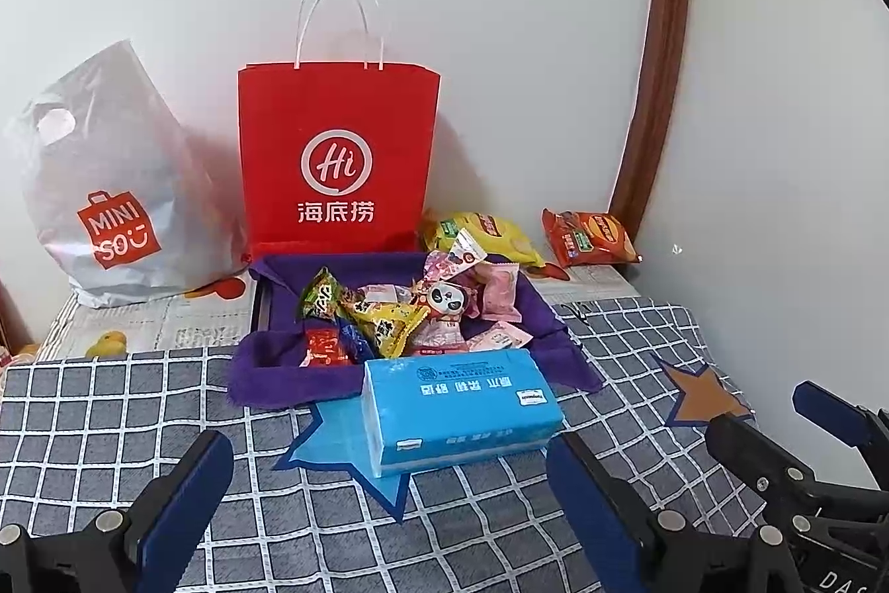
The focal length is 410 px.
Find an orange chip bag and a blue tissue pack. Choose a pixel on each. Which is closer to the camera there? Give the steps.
Orange chip bag: pixel (579, 237), depth ≈ 63.8 cm
Blue tissue pack: pixel (461, 407), depth ≈ 30.8 cm
Compare the depths: 30.8 < 63.8
Answer: blue tissue pack
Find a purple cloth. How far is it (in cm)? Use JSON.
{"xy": [266, 374], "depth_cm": 34.3}
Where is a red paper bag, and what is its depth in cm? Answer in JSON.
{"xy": [336, 141], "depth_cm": 43.6}
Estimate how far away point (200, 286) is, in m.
0.491
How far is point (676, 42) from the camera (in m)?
0.472
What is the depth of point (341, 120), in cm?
42.0
